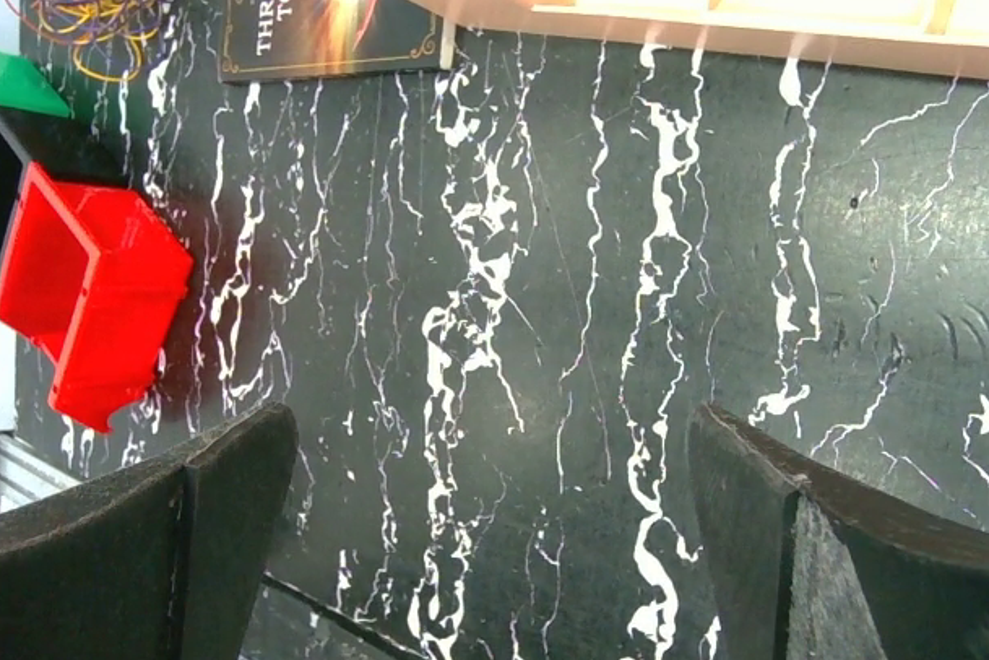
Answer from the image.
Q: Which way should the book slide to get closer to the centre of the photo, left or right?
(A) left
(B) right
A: B
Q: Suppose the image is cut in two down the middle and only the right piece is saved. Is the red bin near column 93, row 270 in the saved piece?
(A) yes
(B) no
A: B
